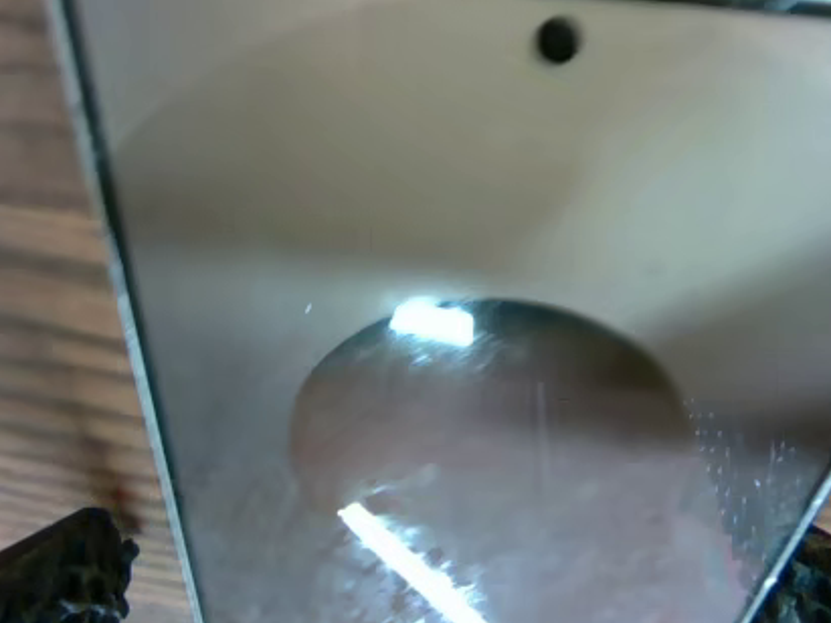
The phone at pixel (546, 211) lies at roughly 2.6 inches from the camera.
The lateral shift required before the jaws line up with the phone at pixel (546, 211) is 0.4 inches right.
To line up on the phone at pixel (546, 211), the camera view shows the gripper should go up.
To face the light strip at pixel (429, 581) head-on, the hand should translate 0.0 inches left and 0.2 inches down.
